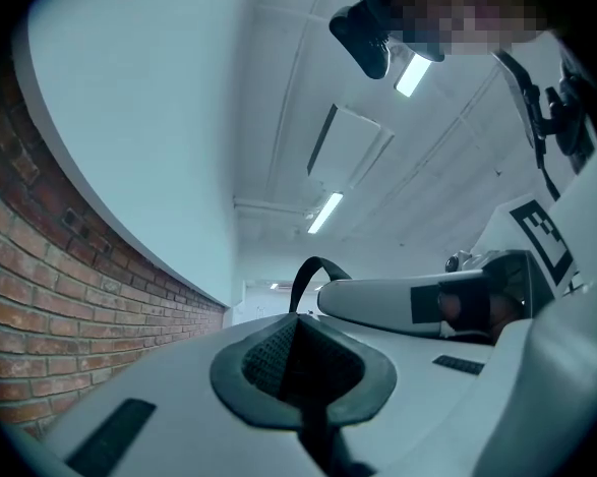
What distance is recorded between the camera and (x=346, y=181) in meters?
1.96

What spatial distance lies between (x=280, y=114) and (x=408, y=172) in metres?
2.33

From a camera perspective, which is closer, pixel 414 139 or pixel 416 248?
pixel 414 139

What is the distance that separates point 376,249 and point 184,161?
4553 mm

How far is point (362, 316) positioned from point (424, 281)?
38 millimetres

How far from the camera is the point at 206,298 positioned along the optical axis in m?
1.61

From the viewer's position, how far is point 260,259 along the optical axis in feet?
11.36

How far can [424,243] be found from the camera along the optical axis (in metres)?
4.11

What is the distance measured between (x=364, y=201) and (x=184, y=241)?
303.1cm

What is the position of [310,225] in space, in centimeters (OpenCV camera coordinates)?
(24.7, -26.9, 309.1)

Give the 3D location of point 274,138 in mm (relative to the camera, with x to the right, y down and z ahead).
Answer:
(-300, -1244, 1708)

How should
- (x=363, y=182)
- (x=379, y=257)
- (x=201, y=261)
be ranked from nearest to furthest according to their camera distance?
(x=201, y=261)
(x=363, y=182)
(x=379, y=257)

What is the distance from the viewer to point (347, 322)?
0.08 meters

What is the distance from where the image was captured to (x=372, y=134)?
137.0cm

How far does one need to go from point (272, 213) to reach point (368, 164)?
159.5 cm

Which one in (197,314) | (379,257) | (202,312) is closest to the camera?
(197,314)

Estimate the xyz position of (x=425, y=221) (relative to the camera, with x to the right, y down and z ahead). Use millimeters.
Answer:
(3518, -493, 3548)

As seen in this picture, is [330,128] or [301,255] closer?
[330,128]

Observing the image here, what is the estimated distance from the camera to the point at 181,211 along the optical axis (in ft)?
2.22

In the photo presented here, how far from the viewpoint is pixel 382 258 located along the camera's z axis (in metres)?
4.06

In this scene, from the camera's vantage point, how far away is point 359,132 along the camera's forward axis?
1.36 meters

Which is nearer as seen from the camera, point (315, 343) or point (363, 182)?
point (315, 343)

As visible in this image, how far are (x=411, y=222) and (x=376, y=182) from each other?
2.04 meters
